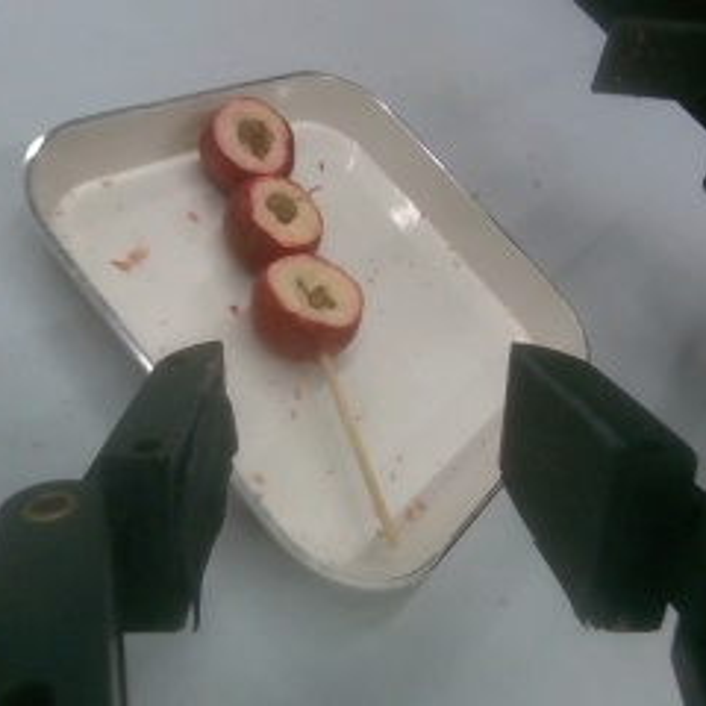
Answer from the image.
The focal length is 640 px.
**Could you tell me the width of the red fruit at (248, 136)? No need to be exact. Tell me briefly.**
The red fruit at (248, 136): about 3 centimetres.

**What's the z-distance of the white tray from the camera? No need to be exact. Tell me briefly.**
Maybe 19 centimetres.

